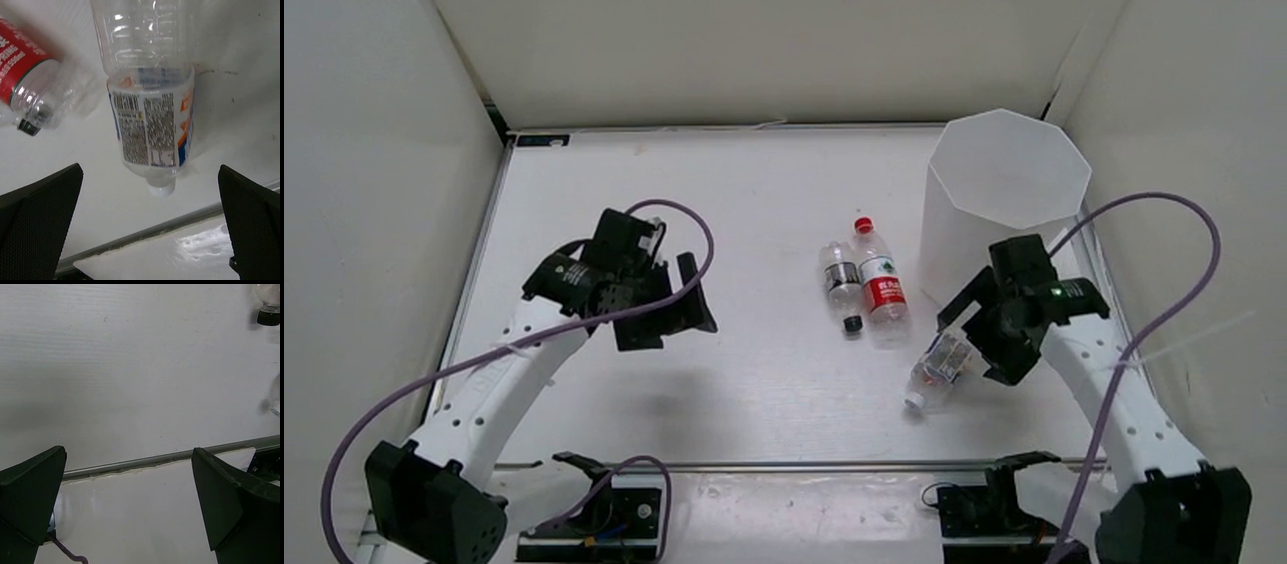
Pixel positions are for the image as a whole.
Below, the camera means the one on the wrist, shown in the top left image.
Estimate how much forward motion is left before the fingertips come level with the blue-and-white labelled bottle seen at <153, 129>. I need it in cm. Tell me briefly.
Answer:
I'd say 3.8 centimetres.
